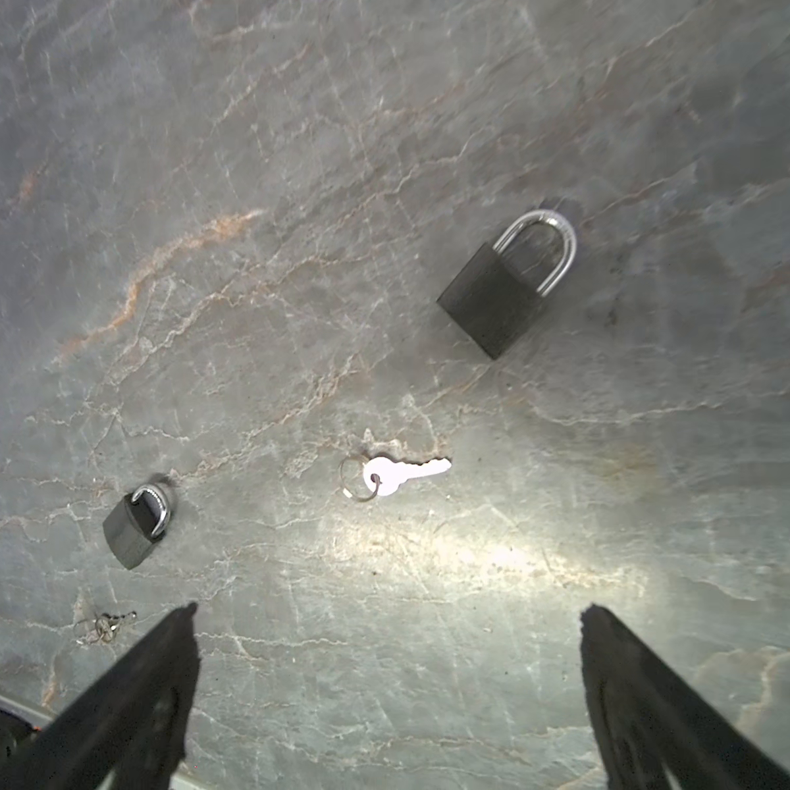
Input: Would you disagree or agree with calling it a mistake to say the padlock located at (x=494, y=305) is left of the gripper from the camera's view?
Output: Agree.
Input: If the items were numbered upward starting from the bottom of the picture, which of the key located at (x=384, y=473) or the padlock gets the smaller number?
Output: The key.
